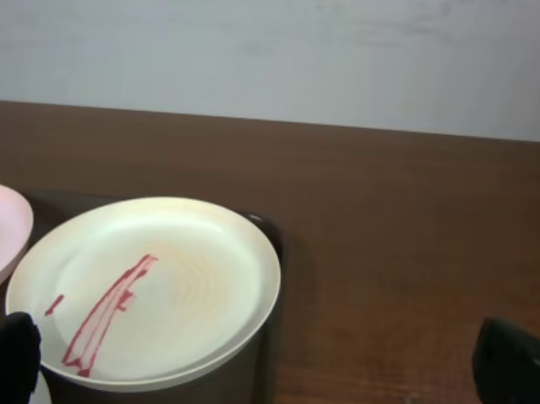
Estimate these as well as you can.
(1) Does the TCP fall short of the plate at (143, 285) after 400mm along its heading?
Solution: Nope
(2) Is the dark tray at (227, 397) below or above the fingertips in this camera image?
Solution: Below
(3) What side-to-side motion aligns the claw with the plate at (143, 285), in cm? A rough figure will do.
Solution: Left: 8cm
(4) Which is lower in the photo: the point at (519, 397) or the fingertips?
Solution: The point at (519, 397)
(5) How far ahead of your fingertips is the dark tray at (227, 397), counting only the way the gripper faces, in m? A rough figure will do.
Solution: 0.12m
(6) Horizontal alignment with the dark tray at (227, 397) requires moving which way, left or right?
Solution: Left
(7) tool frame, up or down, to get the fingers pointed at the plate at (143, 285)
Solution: Down
